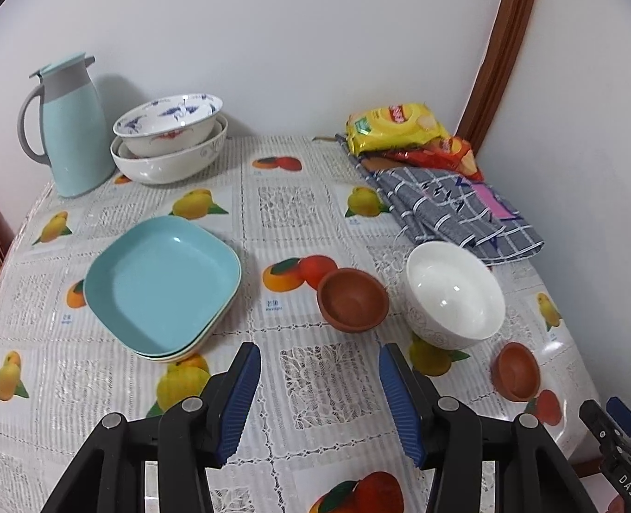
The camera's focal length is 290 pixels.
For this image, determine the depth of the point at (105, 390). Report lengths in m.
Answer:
Somewhere near 0.187 meters.
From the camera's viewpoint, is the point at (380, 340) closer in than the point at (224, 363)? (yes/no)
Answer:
no
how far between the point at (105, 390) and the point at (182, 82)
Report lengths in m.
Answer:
It comes to 0.495 meters.
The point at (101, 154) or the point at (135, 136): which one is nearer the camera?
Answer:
The point at (135, 136), it seems.
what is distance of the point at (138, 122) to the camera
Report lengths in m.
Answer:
It's roughly 0.381 meters from the lens.
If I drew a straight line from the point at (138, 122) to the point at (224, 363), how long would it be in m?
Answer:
That's roughly 0.425 meters.
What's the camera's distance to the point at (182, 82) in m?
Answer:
Roughly 0.410 meters from the viewpoint.
